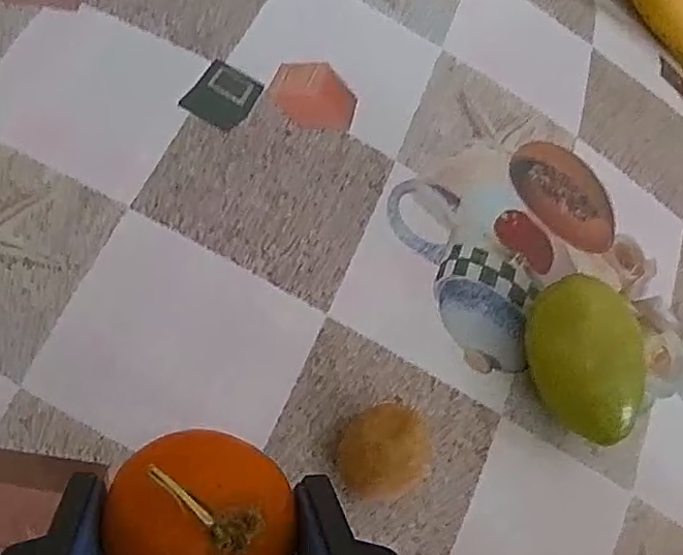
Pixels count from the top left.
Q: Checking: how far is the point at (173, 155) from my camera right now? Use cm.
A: 18.8 centimeters
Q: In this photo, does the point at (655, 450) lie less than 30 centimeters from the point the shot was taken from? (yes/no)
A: Yes
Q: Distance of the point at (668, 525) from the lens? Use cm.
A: 21.0 centimeters
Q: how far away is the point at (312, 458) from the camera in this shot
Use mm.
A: 172 millimeters
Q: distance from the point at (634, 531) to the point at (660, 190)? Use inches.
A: 5.6 inches
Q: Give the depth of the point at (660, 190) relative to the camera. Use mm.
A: 259 millimeters
